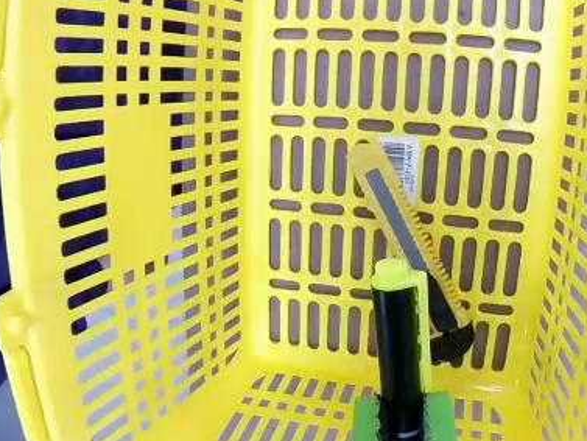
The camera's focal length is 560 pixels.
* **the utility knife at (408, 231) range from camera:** 32.6 cm
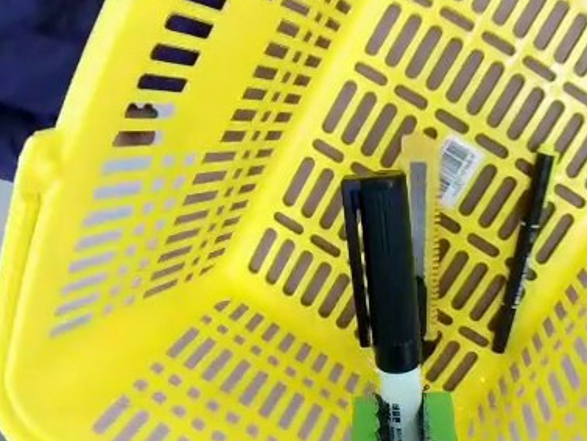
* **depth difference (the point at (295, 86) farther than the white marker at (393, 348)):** 18.7 cm
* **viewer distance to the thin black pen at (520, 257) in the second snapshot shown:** 31.4 cm
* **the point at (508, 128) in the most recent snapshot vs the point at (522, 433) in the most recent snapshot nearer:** the point at (522, 433) in the most recent snapshot
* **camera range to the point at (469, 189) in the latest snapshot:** 32.3 cm
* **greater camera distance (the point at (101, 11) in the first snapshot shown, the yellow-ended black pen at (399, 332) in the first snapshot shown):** the point at (101, 11) in the first snapshot shown
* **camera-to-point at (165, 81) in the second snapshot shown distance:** 21.5 cm
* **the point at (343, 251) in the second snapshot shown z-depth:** 35.7 cm
